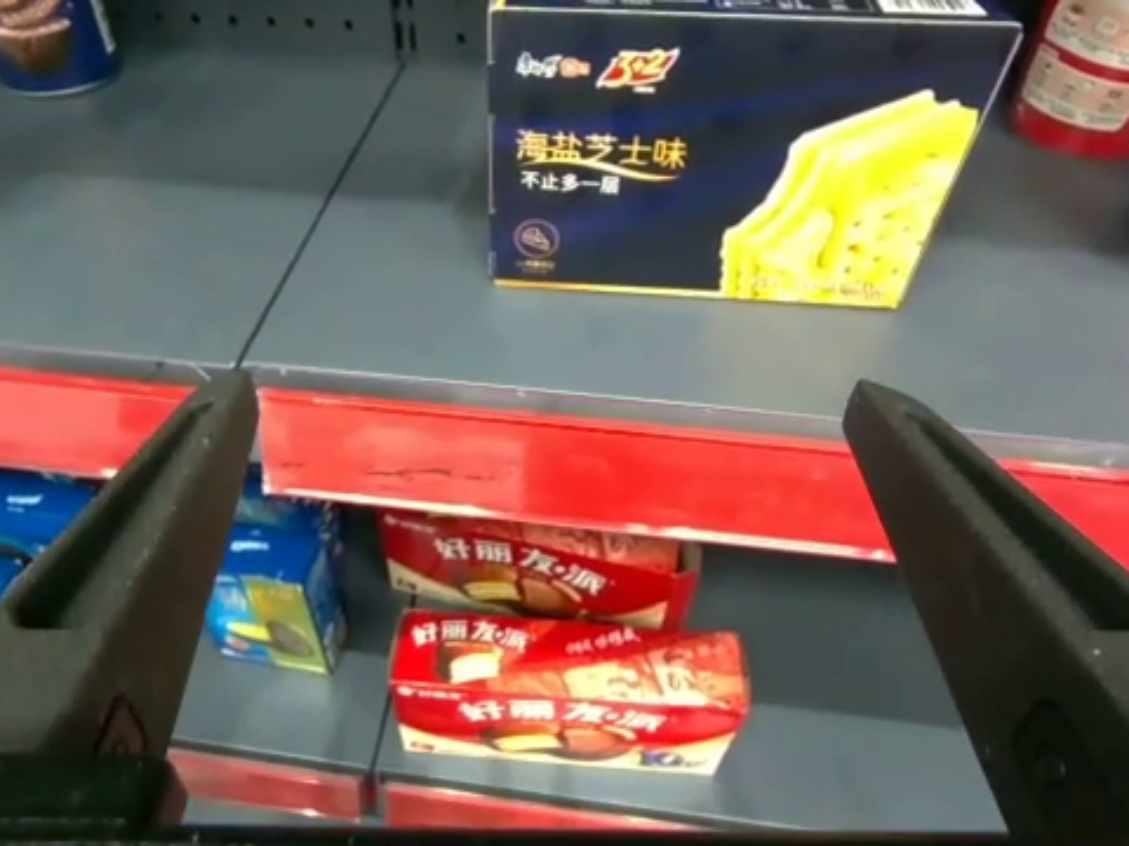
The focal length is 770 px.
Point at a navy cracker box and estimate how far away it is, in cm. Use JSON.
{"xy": [727, 153], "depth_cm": 25.1}
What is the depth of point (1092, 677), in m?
0.071
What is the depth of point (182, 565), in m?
0.091
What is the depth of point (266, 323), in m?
0.287
